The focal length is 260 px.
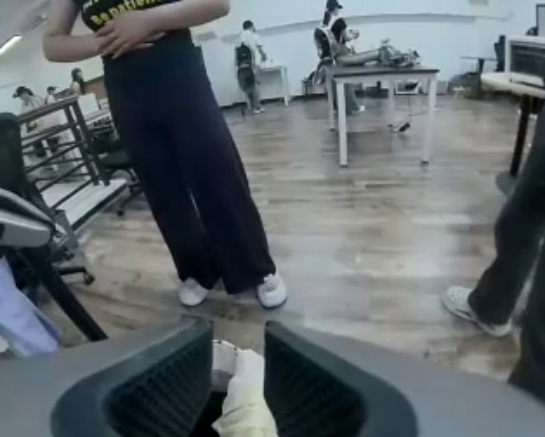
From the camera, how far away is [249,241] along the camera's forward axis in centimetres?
99.5

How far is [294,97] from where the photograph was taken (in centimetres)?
476.6

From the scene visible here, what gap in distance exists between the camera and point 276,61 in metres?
4.37

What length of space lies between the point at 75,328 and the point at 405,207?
6.347 feet

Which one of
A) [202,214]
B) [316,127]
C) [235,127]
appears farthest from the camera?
[235,127]

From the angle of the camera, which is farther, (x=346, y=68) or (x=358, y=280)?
(x=346, y=68)

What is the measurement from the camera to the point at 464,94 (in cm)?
382.9

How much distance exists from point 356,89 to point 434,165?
126.76 inches

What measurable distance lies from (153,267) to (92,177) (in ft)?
5.09

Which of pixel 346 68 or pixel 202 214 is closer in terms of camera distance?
pixel 202 214

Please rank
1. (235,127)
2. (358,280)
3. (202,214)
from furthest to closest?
(235,127) → (358,280) → (202,214)

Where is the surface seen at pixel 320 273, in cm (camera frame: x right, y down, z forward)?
(22.3, 25.4, 121.7)

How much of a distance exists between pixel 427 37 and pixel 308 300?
16.466ft

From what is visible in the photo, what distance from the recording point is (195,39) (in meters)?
4.22

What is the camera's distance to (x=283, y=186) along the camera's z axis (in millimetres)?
1958

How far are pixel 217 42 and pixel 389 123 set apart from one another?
3.51 m

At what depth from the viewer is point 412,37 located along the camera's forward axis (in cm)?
373.3

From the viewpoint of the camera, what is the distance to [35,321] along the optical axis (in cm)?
46.3

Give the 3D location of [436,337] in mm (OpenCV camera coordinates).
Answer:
(610, 441, 869)

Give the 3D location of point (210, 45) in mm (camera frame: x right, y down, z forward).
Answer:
(-1112, -3296, 4288)

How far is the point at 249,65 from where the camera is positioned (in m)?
3.90

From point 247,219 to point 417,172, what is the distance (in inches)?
62.30

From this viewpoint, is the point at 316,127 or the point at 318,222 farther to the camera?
the point at 316,127
